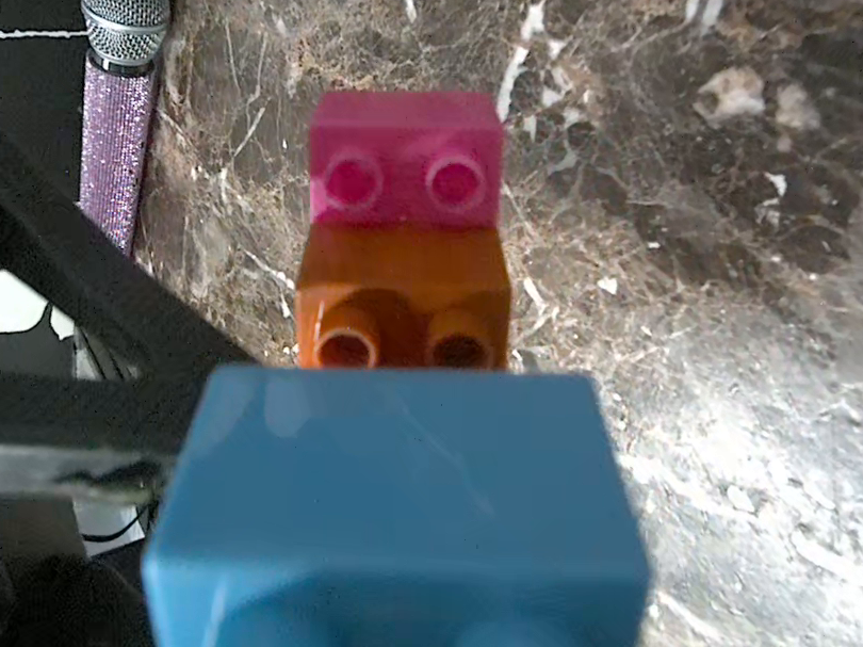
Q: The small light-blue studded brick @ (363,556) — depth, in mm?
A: 45 mm.
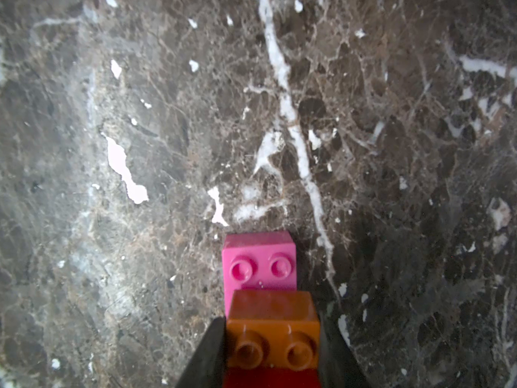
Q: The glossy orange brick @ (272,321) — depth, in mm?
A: 85 mm.
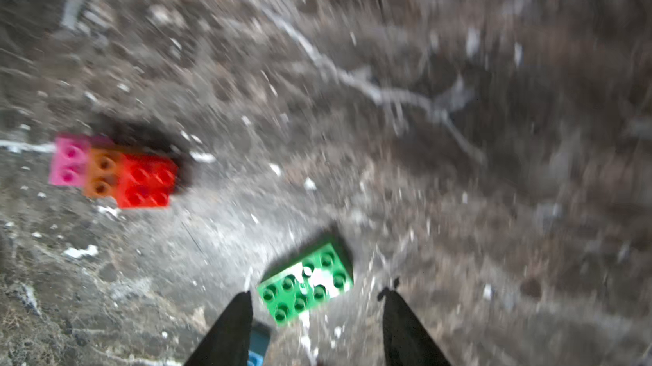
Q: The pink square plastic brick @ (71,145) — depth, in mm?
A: 181 mm.
